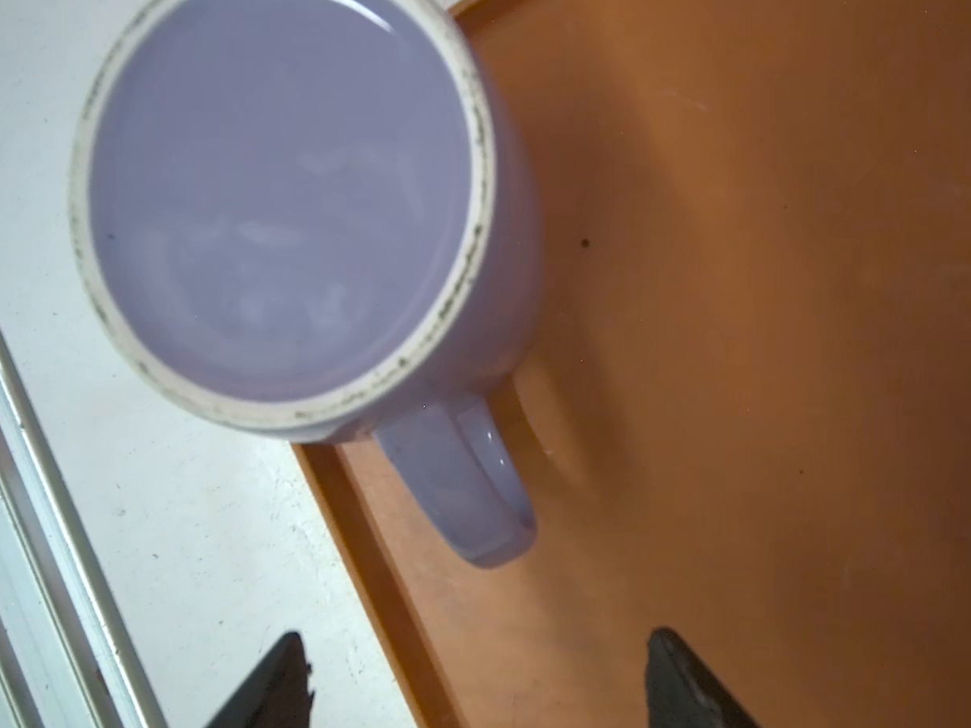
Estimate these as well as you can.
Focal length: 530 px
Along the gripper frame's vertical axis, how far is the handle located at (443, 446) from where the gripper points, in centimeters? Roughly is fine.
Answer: The TCP, moving up or down in gripper coordinates to center on the handle located at (443, 446), needs to go 3 centimeters up.
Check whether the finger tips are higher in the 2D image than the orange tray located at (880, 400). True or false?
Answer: False.
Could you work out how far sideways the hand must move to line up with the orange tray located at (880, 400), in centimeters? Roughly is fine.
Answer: Roughly 12 centimeters right for the orange tray located at (880, 400).
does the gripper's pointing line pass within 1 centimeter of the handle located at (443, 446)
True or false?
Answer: False.
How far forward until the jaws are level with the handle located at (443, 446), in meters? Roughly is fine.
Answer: Estimated 0.02 meters.
